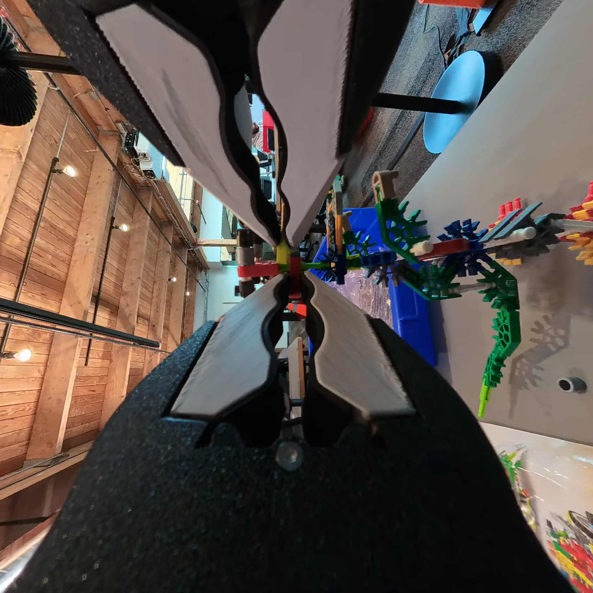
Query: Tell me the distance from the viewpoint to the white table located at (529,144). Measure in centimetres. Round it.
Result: 19
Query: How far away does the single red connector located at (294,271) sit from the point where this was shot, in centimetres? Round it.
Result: 13
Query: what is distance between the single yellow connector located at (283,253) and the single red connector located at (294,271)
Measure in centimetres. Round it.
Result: 1
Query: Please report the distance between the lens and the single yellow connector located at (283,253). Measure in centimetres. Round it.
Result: 13
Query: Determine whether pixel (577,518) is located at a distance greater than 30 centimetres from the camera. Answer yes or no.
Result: No
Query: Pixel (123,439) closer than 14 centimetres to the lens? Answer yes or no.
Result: Yes
